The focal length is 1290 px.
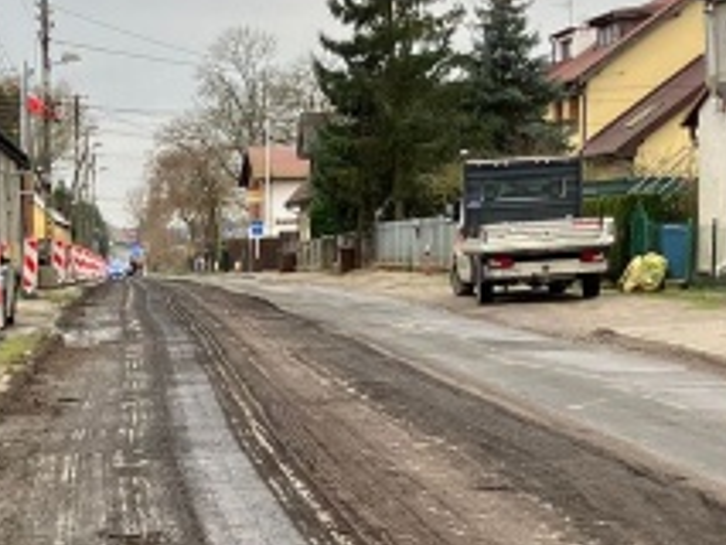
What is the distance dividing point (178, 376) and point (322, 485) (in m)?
6.54

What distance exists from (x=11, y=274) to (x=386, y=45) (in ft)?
84.0

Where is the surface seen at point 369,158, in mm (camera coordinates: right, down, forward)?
(166, -4274, 48450)

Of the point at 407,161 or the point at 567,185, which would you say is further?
the point at 407,161

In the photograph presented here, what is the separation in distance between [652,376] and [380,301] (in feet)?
48.6

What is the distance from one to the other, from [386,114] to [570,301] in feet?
75.5

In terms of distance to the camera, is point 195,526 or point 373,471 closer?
point 195,526

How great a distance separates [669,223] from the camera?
96.1 ft

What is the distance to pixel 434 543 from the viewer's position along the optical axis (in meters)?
6.44

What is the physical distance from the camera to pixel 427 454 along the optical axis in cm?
893

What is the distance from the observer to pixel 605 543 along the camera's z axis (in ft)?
21.3

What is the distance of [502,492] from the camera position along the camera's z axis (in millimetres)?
7701

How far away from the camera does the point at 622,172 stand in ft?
137

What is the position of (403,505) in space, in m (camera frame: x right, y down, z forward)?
(0.21, 1.29, 7.29)

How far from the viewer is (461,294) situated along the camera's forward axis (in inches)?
1142

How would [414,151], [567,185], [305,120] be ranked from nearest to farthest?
[567,185]
[414,151]
[305,120]

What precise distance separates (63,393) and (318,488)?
5.98 meters

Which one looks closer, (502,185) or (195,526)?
(195,526)

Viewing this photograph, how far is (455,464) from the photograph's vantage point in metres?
8.56

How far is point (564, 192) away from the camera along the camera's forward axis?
27.6m

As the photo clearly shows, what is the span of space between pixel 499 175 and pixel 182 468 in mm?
19928

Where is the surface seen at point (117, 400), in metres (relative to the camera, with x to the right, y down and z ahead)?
(-2.39, 1.24, 12.32)

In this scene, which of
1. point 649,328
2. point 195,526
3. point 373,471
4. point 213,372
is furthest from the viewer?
point 649,328
